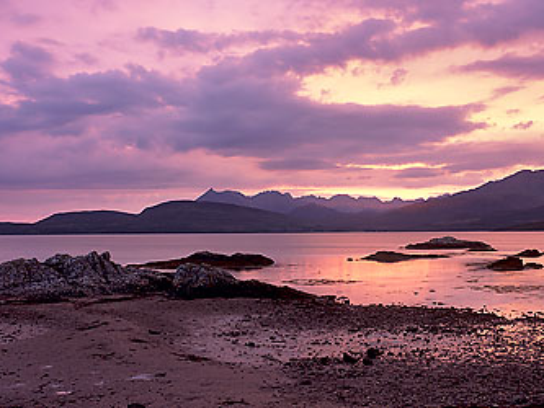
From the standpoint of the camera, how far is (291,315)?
28.8m

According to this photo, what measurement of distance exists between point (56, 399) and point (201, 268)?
2352cm

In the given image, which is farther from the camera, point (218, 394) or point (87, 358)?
point (87, 358)

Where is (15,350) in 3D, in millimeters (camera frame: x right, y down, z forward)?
(-7662, 4449, 21572)

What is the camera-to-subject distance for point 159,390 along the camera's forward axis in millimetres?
15273

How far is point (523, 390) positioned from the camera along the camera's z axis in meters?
13.9

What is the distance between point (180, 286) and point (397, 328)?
16.7 m

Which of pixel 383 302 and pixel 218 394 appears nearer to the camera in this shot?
pixel 218 394

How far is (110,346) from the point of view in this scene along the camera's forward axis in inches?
843

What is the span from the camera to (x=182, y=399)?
47.4 feet

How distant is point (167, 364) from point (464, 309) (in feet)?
54.5

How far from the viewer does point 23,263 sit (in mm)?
43401

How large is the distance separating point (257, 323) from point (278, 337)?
143 inches

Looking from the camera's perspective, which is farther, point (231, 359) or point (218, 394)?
point (231, 359)

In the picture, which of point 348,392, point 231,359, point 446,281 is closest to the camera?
point 348,392

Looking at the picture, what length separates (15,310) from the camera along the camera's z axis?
1275 inches

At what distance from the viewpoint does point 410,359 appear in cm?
1813

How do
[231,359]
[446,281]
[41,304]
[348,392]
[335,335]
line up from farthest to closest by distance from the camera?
[446,281], [41,304], [335,335], [231,359], [348,392]

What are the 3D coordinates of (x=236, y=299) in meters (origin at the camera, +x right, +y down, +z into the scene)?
(-1.78, 5.02, 35.42)

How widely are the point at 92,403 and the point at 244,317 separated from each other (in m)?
14.9

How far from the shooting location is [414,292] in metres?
40.9

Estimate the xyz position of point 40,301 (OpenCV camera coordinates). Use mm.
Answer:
(-11841, 5056, 36682)

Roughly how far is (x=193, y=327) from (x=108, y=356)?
697 centimetres
